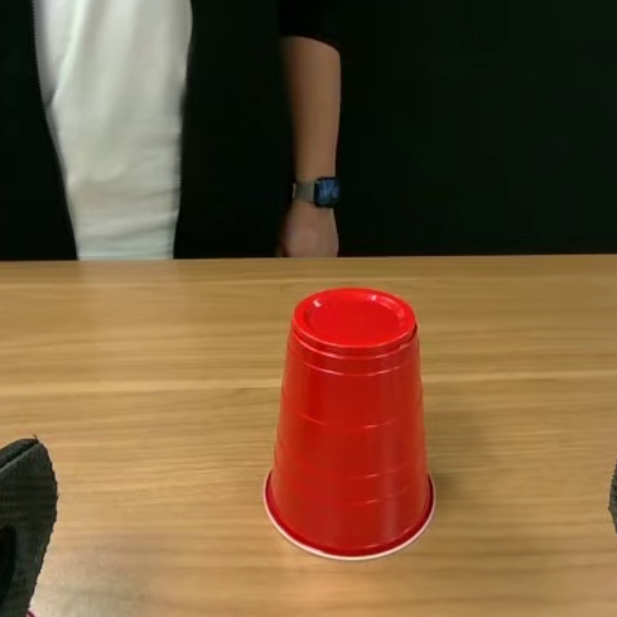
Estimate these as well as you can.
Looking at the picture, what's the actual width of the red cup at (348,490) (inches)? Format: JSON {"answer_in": 2.9}
